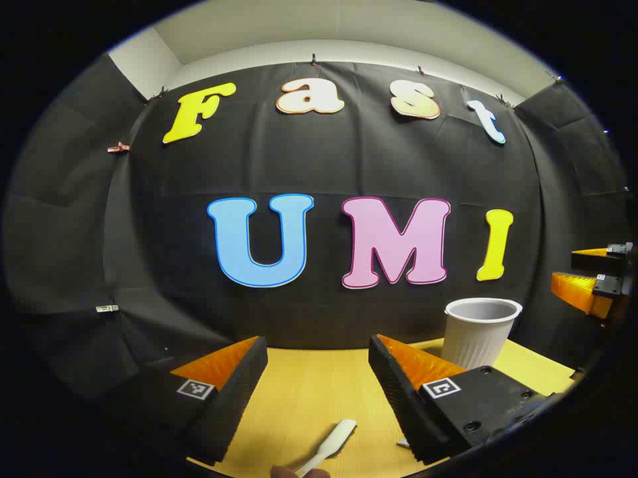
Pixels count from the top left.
distance camera the yellow table at 300,392
Roughly is fine. Spell it out. -> Forty-one centimetres.
Looking at this photo, what's the depth of pixel 335,109? Roughly is fine. Spell it out. -> Fifty-six centimetres.
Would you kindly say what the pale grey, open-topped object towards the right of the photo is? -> It looks like a cup or a small bin.
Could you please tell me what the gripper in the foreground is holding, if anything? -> The gripper's two jaws are open and don't appear to be holding anything.
Depth of the white ribbed bin at 478,331 from the viewer? Roughly is fine. Spell it out. -> Thirty-four centimetres.
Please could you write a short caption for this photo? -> Colourful letters spelling "Fast UMI" hang on a black backdrop in a fisheye view.
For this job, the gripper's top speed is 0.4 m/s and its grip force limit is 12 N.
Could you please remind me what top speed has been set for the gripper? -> The gripper's top speed is set to 0.4 m/s.
